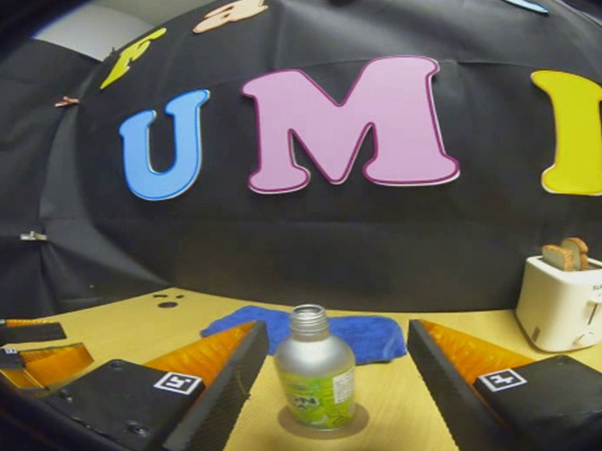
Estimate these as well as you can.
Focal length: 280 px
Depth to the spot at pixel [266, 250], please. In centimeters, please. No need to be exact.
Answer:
55 cm.
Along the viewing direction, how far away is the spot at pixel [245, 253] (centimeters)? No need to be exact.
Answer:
The depth is 57 cm.
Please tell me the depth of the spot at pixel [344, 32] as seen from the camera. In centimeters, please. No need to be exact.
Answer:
About 41 cm.
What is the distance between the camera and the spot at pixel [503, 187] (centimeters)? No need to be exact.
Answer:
The depth is 36 cm.
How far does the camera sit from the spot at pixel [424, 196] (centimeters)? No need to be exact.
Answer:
41 cm from the camera.
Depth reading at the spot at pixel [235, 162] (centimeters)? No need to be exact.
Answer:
That's 52 cm.
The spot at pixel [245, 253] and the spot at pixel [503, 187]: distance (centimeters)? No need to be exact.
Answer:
roughly 50 cm
